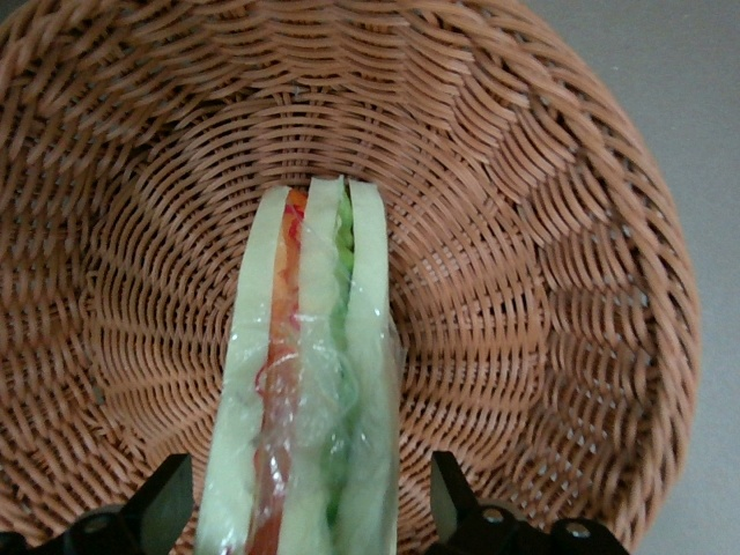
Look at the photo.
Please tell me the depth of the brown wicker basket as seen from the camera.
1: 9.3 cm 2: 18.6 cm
2
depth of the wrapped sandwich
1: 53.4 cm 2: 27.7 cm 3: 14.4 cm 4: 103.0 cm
3
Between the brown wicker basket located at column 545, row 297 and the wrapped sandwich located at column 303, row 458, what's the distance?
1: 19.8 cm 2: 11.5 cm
2
